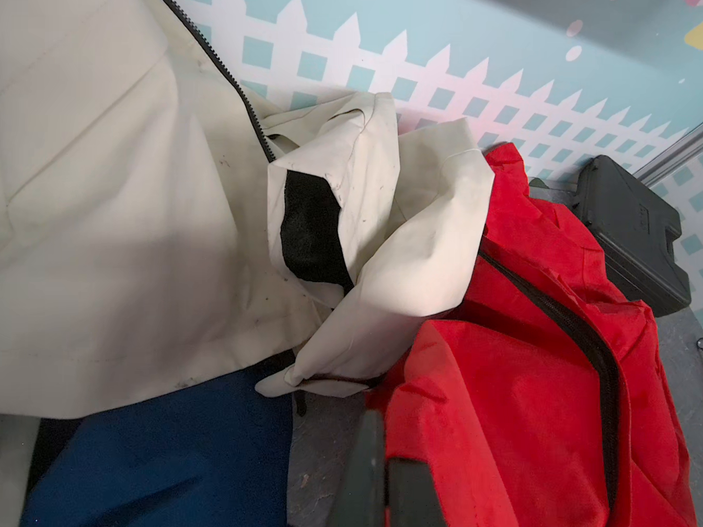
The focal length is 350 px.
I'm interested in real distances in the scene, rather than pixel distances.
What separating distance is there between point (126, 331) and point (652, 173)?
90.3 centimetres

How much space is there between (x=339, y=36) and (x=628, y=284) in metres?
0.540

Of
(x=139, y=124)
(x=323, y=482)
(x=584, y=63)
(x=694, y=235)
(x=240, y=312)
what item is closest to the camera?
(x=139, y=124)

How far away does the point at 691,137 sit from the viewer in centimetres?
59.2

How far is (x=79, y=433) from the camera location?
0.183 m

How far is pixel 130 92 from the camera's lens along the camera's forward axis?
0.524 ft

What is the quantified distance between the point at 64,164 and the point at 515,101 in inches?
20.47

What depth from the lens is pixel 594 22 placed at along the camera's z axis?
1.271 feet

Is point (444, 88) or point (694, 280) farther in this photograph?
point (694, 280)

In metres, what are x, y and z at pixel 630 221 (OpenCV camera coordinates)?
(0.459, -0.065, 0.531)

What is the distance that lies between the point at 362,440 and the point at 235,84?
31.5 cm

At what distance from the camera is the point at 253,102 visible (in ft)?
1.350

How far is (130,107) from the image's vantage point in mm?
162

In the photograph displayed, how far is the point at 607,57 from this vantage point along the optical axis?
433mm

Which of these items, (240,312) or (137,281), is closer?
(137,281)

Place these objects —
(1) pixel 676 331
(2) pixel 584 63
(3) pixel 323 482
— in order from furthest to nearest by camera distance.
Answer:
(1) pixel 676 331 → (2) pixel 584 63 → (3) pixel 323 482

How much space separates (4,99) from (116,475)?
15.7 cm

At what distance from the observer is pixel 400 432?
8.6 centimetres

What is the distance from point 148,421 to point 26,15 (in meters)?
0.176

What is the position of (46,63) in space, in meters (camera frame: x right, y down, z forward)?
(-0.119, -0.074, 0.144)

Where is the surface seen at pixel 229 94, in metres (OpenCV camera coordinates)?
(-0.104, -0.139, 0.306)

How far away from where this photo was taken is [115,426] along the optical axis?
19.0cm

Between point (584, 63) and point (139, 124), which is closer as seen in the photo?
point (139, 124)
